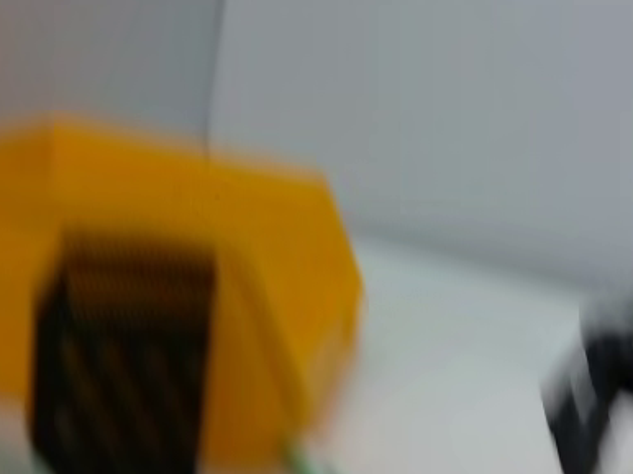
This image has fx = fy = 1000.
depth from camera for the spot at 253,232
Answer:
0.595 m
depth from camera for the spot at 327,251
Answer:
0.590 m
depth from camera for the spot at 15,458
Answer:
0.376 m
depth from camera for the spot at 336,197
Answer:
0.933 m
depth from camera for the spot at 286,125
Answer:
0.927 m
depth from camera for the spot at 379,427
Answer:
0.563 m
